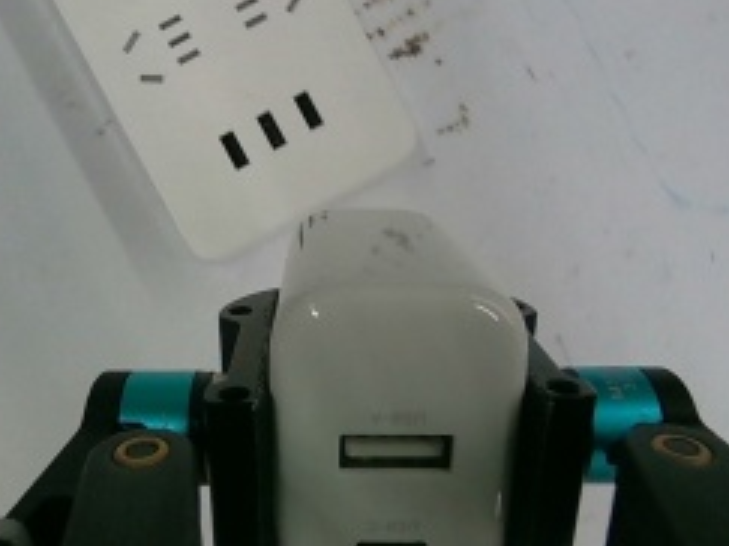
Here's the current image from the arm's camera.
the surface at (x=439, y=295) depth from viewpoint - 78 mm
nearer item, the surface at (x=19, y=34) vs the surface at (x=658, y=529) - The surface at (x=658, y=529)
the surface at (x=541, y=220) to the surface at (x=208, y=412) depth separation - 183 mm
